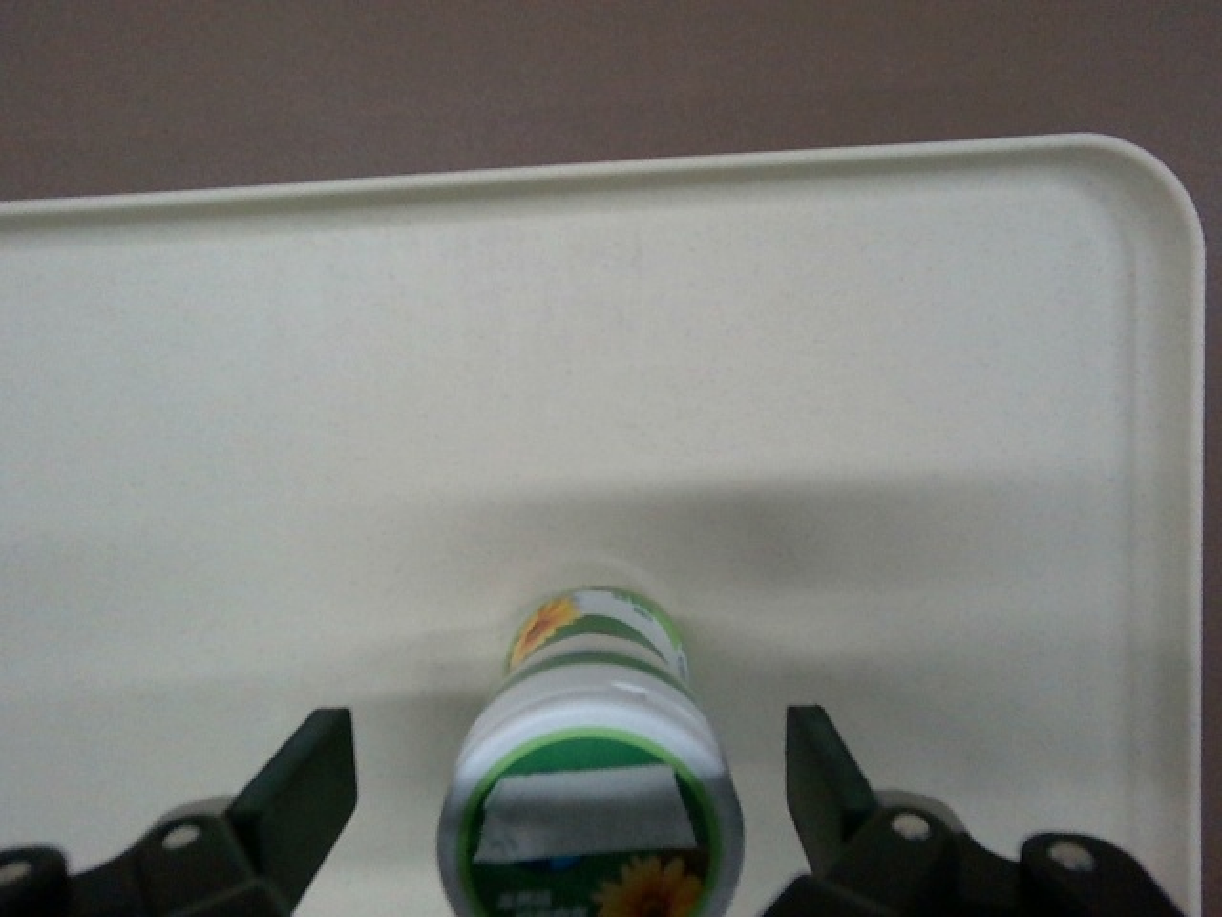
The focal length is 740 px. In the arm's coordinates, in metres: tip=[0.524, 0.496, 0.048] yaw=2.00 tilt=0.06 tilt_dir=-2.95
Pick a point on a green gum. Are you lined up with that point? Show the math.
Green gum: at (589, 793)
Going straight down, the gripper lands at: (573, 712)
Offset right in the picture ~ 0.004 m
Offset up in the picture ~ -0.001 m
Picture right, in the arm's axes = (cos(yaw), sin(yaw)) = (cos(2.00), sin(2.00)) = (-0.416, 0.909)
Picture up, in the arm's axes = (-sin(yaw), cos(yaw)) = (-0.909, -0.416)
Move = offset right * picture right + offset up * picture up = 0.004 * (-0.416, 0.909) + (-0.001) * (-0.909, -0.416) = (-0.001, 0.004) m
Goal = tip + move = (0.524, 0.496) + (-0.001, 0.004) = (0.523, 0.500) m
Distance to move = sqrt((-0.001)**2 + 0.004**2) = 0.004 m
Lined up (within 0.02 m)? 0.004 < 0.02, so yes
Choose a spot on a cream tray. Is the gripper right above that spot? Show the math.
Cream tray: at (573, 344)
Going straight down, the gripper lands at: (573, 712)
Offset right in the picture ~ -0.001 m
Offset up in the picture ~ 0.081 m
Picture right, in the arm's axes = (cos(yaw), sin(yaw)) = (cos(2.00), sin(2.00)) = (-0.416, 0.909)
Picture up, in the arm's axes = (-sin(yaw), cos(yaw)) = (-0.909, -0.416)
Move = offset right * picture right + offset up * picture up = -0.001 * (-0.416, 0.909) + 0.081 * (-0.909, -0.416) = (-0.073, -0.035) m
Goal = tip + move = (0.524, 0.496) + (-0.073, -0.035) = (0.451, 0.461) m
Distance to move = sqrt((-0.073)**2 + (-0.035)**2) = 0.081 m
Lined up (within 0.02 m)? 0.081 >= 0.02, so no
